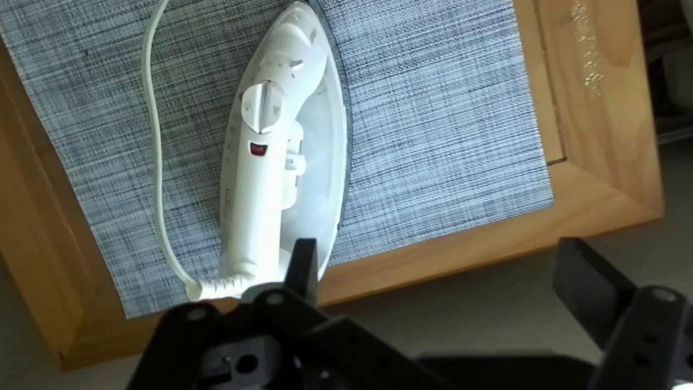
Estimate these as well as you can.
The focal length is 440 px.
Does the photo show a grey woven mat? Write 1 for yes and 0 for no.
Answer:
1
What's the range from the camera to the pale dial?
Answer:
28.7 centimetres
